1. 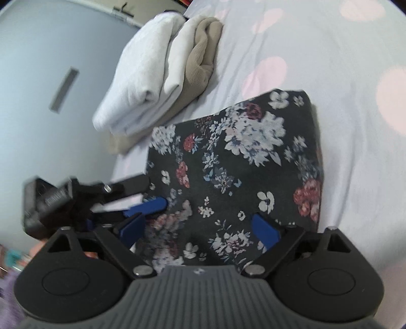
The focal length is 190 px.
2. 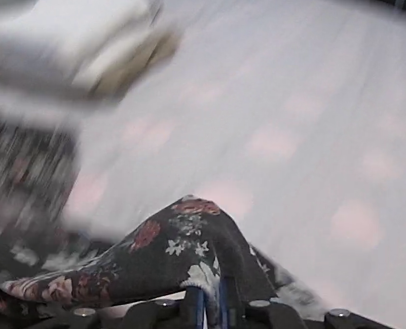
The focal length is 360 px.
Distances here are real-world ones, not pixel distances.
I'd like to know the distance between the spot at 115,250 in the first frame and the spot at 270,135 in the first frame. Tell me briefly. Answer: The distance is about 0.145 m.
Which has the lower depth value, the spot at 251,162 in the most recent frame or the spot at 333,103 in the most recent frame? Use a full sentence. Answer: The closer one is the spot at 251,162 in the most recent frame.
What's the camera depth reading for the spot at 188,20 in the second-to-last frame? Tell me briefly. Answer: It's about 0.326 m away.
